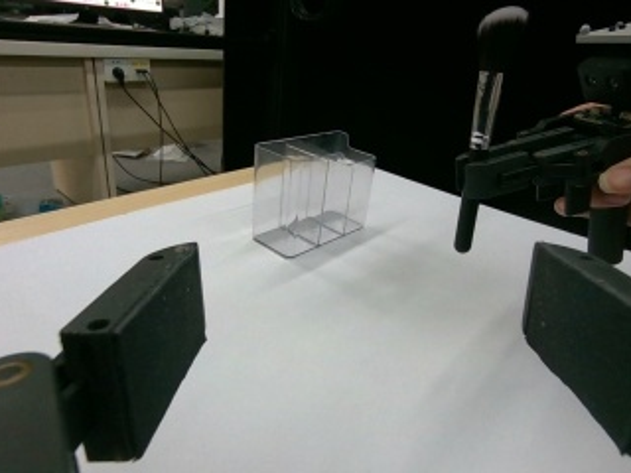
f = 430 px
Point to the organizer, then give the depth in inches. <312, 194>, 16.2 in
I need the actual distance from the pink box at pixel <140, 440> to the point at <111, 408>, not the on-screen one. There isn't a pink box in this view.
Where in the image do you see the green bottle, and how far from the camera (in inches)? I don't see the green bottle anywhere in the frame.
How far from the point at <172, 361> is the brush at pixel <486, 109>? About 9.5 in.
Depth estimate for the point at <361, 290>, please. Roughly 15.5 in.
